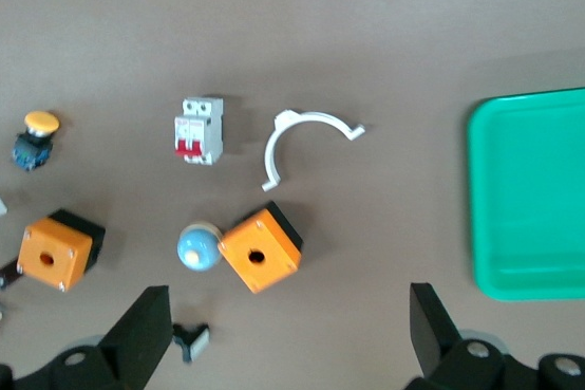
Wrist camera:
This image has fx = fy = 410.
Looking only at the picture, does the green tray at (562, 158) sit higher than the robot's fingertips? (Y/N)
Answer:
Y
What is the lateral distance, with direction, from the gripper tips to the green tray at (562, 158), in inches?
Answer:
right 12
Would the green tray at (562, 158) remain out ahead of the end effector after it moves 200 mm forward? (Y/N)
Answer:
Y
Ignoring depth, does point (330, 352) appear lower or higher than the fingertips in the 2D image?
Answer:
lower
